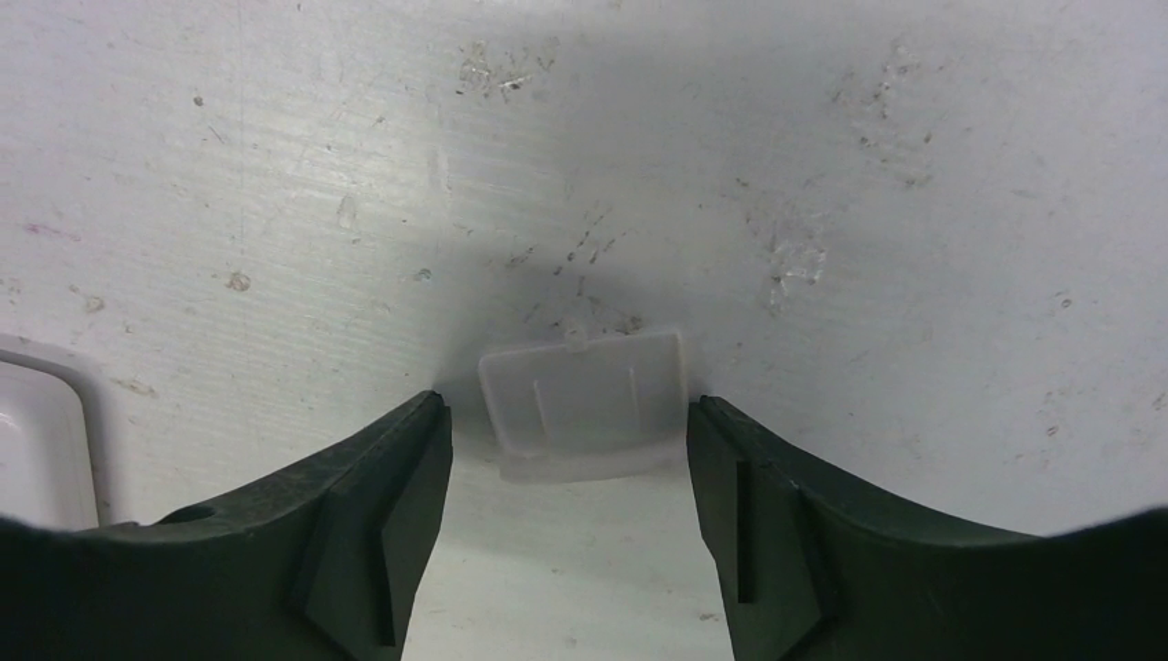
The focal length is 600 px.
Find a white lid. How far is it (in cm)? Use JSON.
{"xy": [586, 398], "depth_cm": 14.9}
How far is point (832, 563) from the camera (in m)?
0.069
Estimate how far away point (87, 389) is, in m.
0.151
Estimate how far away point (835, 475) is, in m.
0.092
